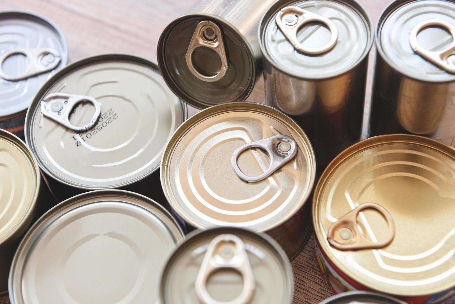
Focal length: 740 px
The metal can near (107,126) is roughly 8.4 cm across.
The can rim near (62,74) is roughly 8.5 cm across.
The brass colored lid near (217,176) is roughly 7.8 cm across.
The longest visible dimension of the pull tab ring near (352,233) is 3.3 cm.
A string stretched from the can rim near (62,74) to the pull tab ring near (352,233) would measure 19.5 cm.
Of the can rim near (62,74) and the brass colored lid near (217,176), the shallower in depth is the brass colored lid.
